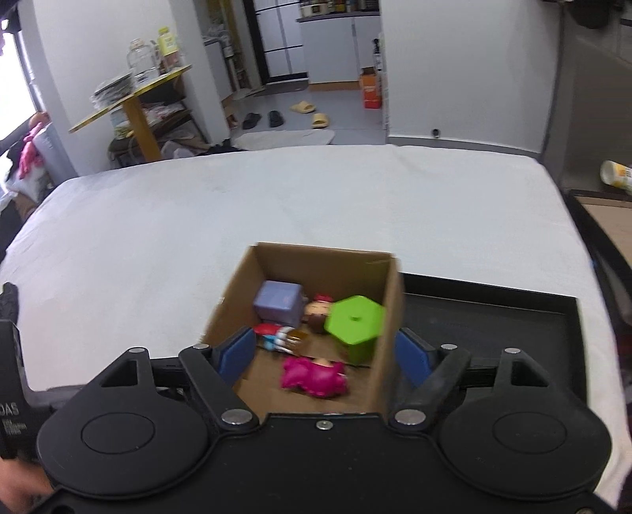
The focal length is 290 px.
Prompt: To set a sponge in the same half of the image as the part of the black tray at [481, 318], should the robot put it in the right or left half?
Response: right

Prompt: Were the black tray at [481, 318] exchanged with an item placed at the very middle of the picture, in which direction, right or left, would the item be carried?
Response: right

